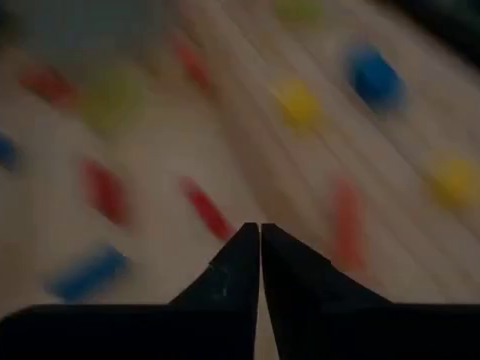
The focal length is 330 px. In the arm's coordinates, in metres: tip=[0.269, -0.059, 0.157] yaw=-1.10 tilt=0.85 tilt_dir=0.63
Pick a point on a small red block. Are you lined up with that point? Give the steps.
Small red block: pixel (105, 191)
Where the gripper would land, going straight down: (281, 301)
Error right in the image ≈ -0.170 m
Error up in the image ≈ 0.110 m
Image right, in the arm's axes = (cos(yaw), sin(yaw)) = (cos(-1.10), sin(-1.10)) = (0.454, -0.891)
Image up, in the arm's axes = (-sin(yaw), cos(yaw)) = (0.891, 0.454)
Move = error right × image right + error up × image up = -0.170 × (0.454, -0.891) + 0.110 × (0.891, 0.454) = (0.021, 0.201) m
Target = tip + move = (0.269, -0.059) + (0.021, 0.201) = (0.290, 0.142) m
Length of the move = √(0.021² + 0.201²) = 0.202 m
Lined up (within 0.02 m)? 0.202 ≥ 0.02, so no
